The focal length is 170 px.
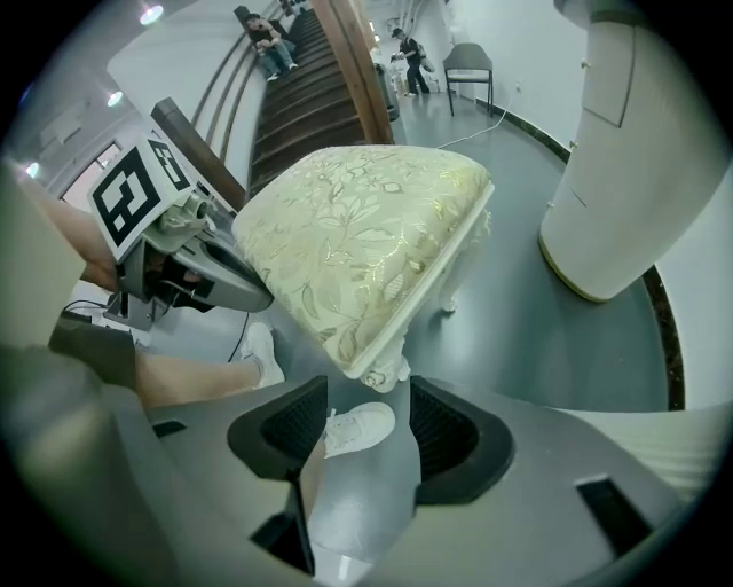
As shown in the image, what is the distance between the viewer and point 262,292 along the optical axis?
0.162 meters

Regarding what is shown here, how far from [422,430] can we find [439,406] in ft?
0.099

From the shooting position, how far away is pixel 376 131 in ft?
2.523

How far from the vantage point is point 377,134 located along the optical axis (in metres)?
0.788

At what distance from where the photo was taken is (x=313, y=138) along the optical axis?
3.544 feet

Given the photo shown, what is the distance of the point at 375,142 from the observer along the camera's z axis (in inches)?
32.72

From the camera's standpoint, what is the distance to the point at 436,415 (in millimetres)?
74

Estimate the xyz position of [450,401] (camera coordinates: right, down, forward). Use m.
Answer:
(0.038, 0.051, 0.068)

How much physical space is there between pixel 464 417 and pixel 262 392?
0.094 meters

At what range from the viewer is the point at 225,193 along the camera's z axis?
1.201 m

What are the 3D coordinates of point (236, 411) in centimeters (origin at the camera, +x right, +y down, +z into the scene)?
(-5.3, 4.8, 5.2)

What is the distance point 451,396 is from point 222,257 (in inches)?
9.89

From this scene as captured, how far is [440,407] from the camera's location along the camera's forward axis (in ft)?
0.234

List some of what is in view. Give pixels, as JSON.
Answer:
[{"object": "staircase", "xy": [321, 80]}, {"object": "chair", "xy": [470, 63]}]
